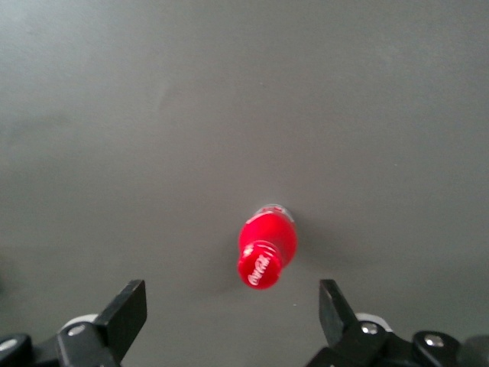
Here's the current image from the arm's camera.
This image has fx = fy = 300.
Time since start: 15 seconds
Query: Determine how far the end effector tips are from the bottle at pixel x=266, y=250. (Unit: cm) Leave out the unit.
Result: 3.6
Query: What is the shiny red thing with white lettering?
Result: A small bottle
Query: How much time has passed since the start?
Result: 15 seconds have passed since the start.
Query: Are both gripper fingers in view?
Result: Yes, both are.
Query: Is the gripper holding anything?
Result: No, the gripper's fingers are open and empty.
